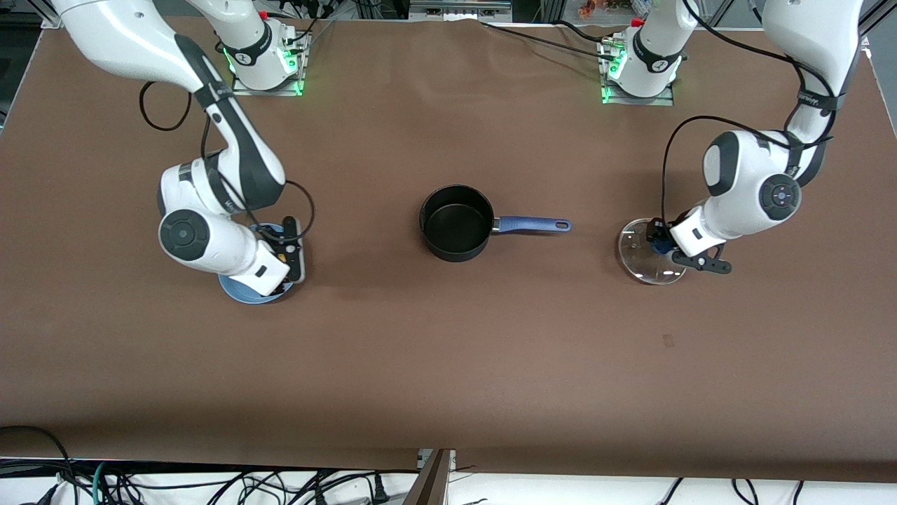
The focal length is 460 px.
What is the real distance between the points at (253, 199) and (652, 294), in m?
0.883
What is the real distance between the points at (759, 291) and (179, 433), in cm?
134.9
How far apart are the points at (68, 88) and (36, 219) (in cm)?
39.0
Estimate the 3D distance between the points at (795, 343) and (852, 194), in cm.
44.4
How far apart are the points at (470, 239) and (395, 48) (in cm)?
60.5
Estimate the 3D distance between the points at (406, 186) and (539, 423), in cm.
64.2
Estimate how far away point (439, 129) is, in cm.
121.4
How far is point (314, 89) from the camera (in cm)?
126.6
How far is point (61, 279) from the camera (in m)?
1.091
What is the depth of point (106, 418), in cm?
98.5
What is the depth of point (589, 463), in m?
0.960
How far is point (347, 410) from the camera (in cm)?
99.6
